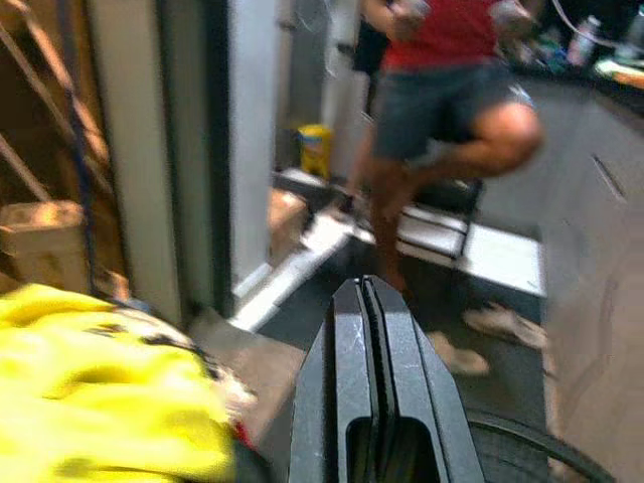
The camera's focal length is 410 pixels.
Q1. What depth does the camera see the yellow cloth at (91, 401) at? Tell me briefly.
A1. Depth: 25.5 centimeters.

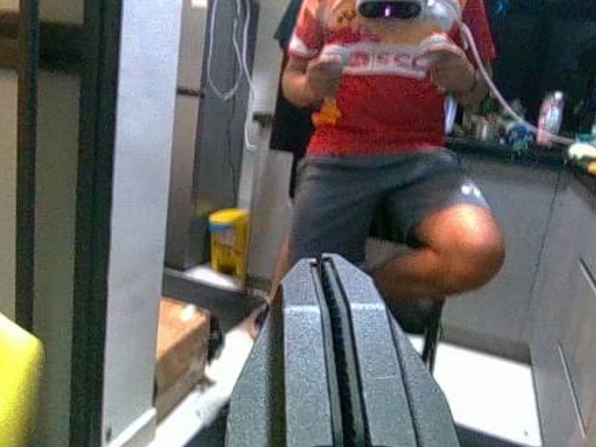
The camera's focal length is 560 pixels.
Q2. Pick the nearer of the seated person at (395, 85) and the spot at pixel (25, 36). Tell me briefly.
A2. The spot at pixel (25, 36), it seems.

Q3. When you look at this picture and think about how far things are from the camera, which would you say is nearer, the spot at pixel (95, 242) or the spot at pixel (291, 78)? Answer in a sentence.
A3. The spot at pixel (95, 242) is closest.

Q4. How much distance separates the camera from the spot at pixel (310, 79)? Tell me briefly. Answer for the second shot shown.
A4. Looks like 115.0 centimeters.

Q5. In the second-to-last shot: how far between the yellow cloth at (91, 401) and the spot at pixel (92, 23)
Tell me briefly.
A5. Straight line: 94.5 centimeters.

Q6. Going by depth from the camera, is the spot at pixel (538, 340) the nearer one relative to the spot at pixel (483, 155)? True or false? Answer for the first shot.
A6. false

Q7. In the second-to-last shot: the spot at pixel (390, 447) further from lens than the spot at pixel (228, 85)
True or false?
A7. false

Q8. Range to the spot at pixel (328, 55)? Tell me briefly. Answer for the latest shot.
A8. 113.1 centimeters, roughly.

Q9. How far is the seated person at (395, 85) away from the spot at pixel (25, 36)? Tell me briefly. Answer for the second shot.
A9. 70.6 centimeters or so.

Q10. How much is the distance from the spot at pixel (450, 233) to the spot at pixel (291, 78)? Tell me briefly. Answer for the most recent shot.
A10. Best guess: 50.8 centimeters.

